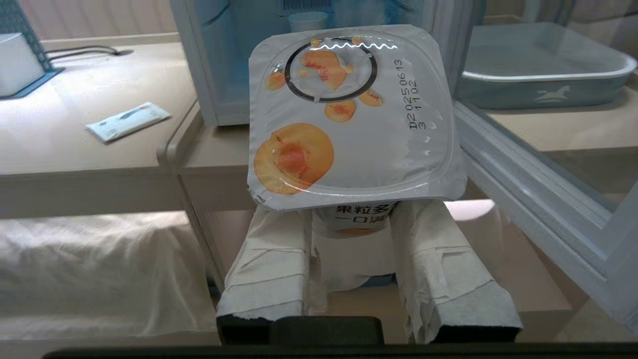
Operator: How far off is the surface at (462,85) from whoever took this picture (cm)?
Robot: Its depth is about 44 cm.
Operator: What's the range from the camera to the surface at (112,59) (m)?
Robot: Roughly 0.93 m.
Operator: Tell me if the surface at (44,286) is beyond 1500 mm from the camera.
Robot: no
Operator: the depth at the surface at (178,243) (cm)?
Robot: Depth: 78 cm.
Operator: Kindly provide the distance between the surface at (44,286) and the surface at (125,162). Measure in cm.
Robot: That's roughly 60 cm.
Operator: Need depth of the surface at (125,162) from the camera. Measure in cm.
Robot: It's 50 cm away.
